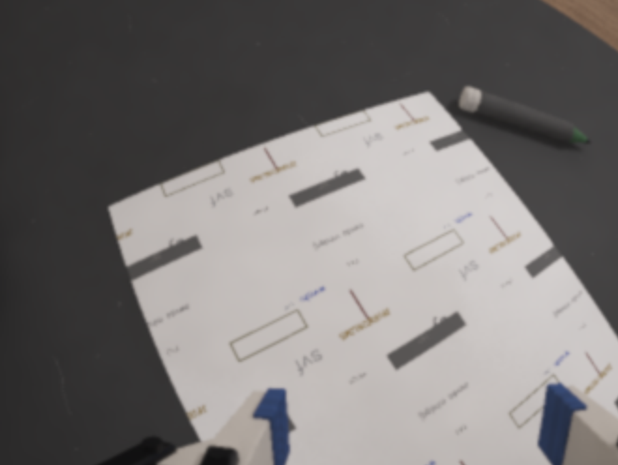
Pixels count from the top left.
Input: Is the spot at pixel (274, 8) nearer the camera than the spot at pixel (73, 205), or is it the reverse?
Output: the spot at pixel (73, 205)
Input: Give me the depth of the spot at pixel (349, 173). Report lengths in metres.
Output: 0.223 metres
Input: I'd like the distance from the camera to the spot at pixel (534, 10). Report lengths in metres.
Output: 0.353 metres
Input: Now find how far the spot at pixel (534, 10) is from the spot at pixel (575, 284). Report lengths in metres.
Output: 0.321 metres
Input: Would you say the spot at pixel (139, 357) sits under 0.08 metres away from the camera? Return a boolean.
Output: false
